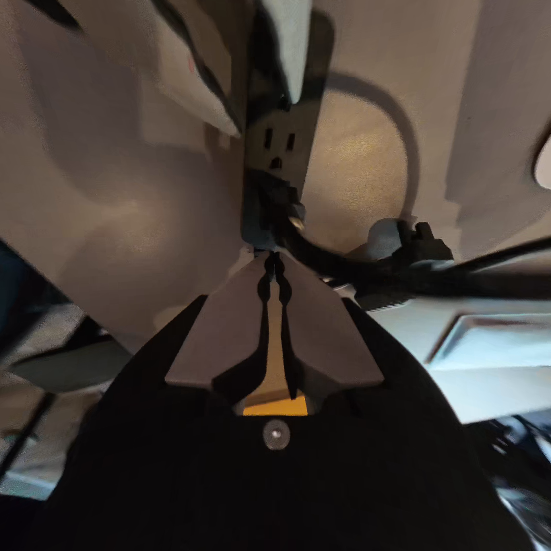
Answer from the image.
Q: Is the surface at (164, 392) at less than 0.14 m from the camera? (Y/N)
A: Y
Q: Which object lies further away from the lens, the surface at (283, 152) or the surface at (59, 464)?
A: surface at (59, 464)
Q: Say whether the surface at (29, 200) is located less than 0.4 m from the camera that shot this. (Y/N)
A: Y
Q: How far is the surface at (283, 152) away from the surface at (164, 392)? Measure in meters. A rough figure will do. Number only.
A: 0.13
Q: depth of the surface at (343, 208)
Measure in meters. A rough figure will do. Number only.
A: 0.18
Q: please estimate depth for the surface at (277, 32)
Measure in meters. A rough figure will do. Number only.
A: 0.08
